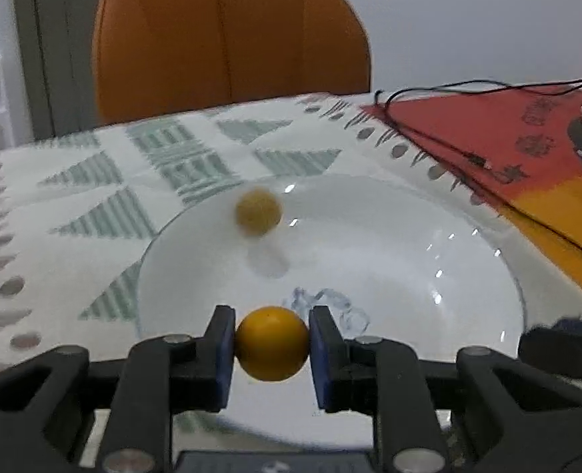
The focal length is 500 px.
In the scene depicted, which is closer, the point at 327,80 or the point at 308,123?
the point at 308,123

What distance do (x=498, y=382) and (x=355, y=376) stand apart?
32 millimetres

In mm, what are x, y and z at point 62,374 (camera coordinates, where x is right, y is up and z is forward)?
(-42, -26, 83)

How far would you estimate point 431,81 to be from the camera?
3.606 feet

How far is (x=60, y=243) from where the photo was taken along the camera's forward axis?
316mm

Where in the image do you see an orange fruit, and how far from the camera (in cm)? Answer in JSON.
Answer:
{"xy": [272, 352], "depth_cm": 13.1}

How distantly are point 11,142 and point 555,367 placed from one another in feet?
5.599

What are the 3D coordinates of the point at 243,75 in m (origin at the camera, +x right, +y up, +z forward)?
(-0.079, 0.266, 0.789)

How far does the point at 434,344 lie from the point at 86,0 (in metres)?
1.563

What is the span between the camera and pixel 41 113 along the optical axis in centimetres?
150.1

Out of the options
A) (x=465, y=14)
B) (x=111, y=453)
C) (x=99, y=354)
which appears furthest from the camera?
(x=465, y=14)

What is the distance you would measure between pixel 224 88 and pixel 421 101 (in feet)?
1.111

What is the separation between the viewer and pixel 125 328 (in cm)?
26.7

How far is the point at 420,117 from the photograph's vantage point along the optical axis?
0.543m

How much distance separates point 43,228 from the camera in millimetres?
326

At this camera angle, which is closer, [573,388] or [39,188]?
[573,388]

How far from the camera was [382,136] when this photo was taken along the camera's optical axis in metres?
0.447

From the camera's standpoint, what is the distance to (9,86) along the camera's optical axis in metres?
1.392
